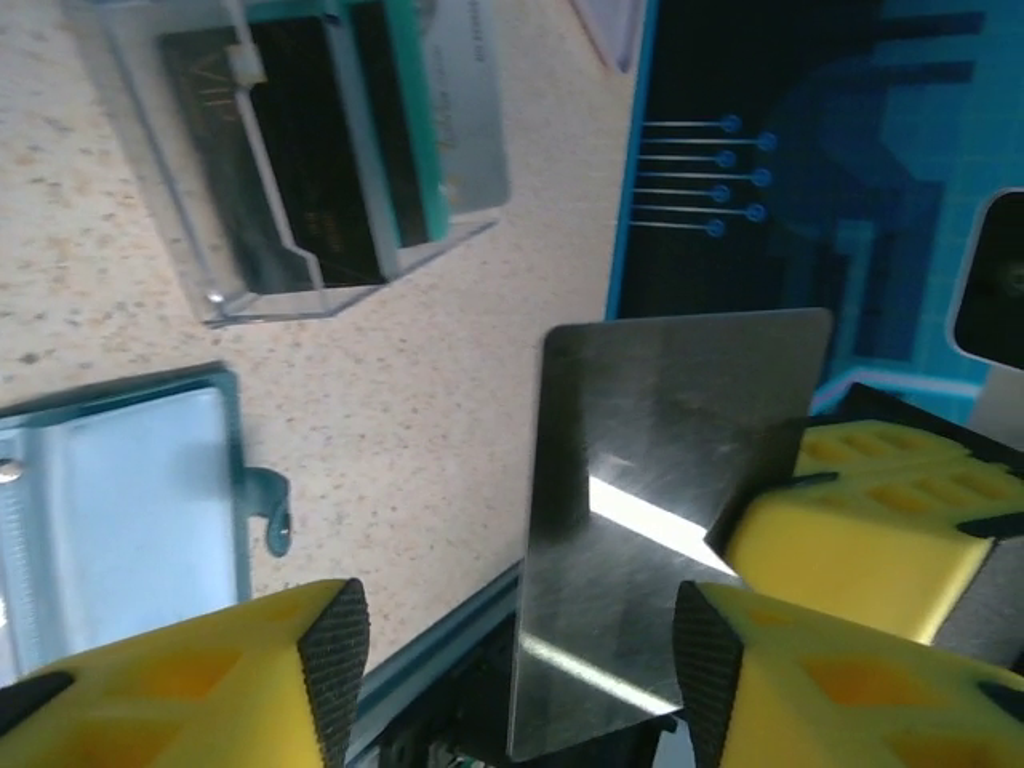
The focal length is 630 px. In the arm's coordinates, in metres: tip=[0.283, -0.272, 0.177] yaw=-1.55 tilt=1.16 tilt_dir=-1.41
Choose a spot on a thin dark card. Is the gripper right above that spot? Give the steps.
Thin dark card: pixel (672, 480)
Spot straight below the gripper: left of the image
Gap right in the image ≈ 0.025 m
Gap up in the image ≈ 0.012 m
Image right, in the arm's axes = (cos(yaw), sin(yaw)) = (cos(-1.55), sin(-1.55)) = (0.021, -1.000)
Image up, in the arm's axes = (-sin(yaw), cos(yaw)) = (1.000, 0.021)
Move = gap right × image right + gap up × image up = 0.025 × (0.021, -1.000) + 0.012 × (1.000, 0.021) = (0.013, -0.025) m
Target = tip + move = (0.283, -0.272) + (0.013, -0.025) = (0.296, -0.297) m
Distance to move = √(0.013² + (-0.025)²) = 0.028 m
Lined up (within 0.02 m)? 0.028 ≥ 0.02, so no
